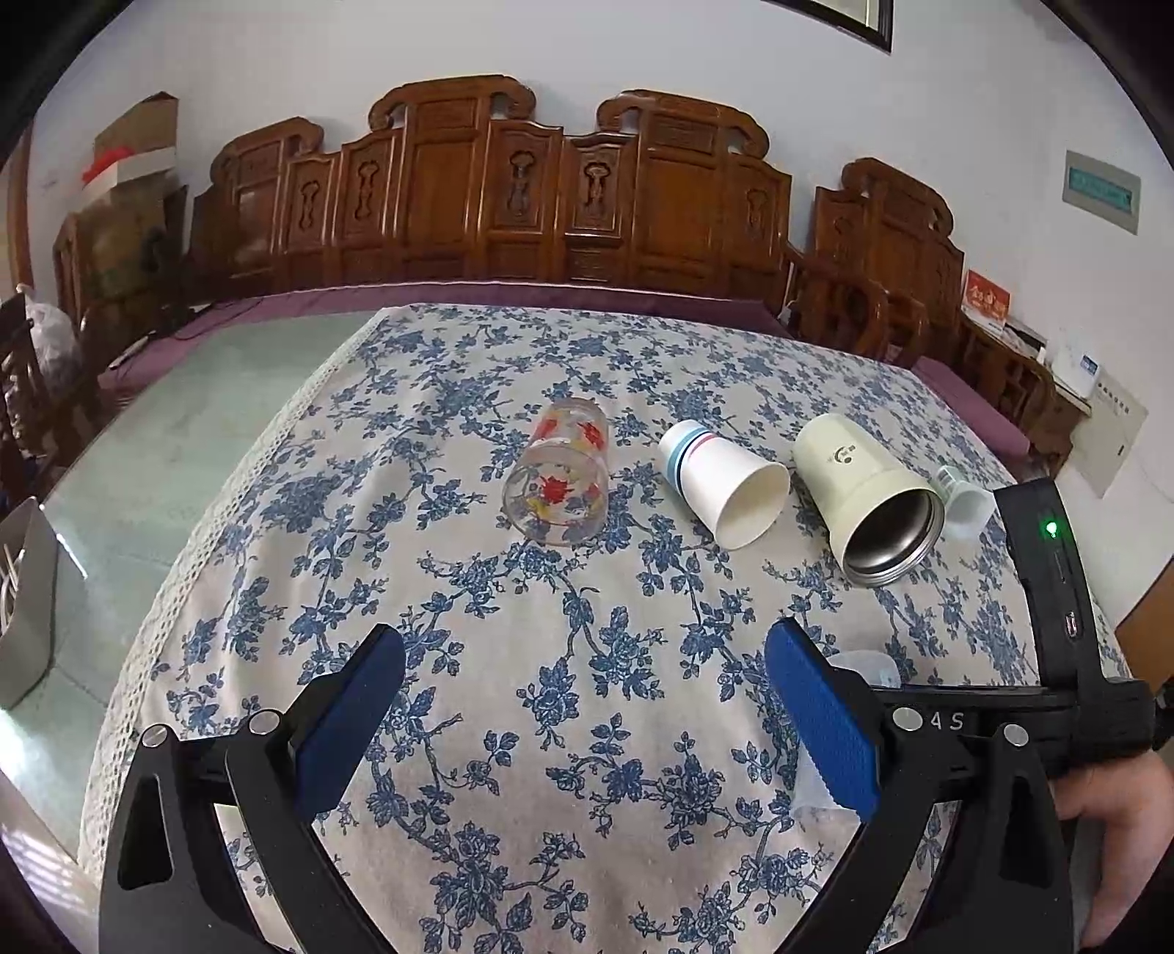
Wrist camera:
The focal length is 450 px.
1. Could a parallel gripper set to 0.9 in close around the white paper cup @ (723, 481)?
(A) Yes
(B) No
B
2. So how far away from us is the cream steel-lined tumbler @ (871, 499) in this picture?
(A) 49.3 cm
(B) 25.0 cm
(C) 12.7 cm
B
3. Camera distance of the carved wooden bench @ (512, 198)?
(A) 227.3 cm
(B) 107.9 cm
B
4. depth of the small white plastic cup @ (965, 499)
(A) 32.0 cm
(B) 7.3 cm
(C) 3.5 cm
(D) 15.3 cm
A
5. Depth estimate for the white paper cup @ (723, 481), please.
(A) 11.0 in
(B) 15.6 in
A
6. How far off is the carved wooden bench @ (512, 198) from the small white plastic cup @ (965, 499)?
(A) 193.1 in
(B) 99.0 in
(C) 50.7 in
C
